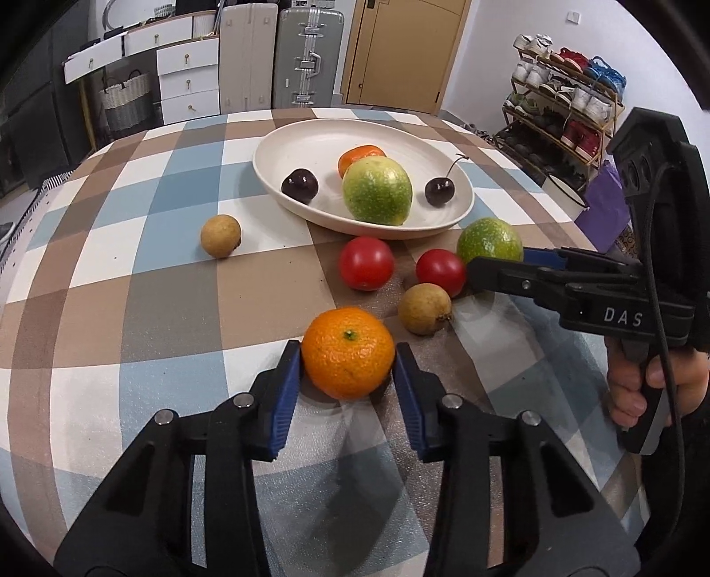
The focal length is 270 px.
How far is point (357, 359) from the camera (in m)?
0.11
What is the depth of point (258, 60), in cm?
137.0
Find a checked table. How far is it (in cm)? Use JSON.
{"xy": [132, 310], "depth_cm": 14.4}
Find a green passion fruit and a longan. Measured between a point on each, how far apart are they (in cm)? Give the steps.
Green passion fruit: at (376, 189), depth: about 18.6 cm
Longan: at (423, 308), depth: about 15.4 cm
Gap in the image plane: about 8.3 cm
Depth gap = 18.6 - 15.4 = 3.2 cm
Total distance = sqrt(gap in the image plane^2 + depth gap^2) = sqrt(8.3^2 + 3.2^2) = 8.9 cm
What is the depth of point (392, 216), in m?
0.20
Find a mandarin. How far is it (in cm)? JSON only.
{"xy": [348, 353], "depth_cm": 11.5}
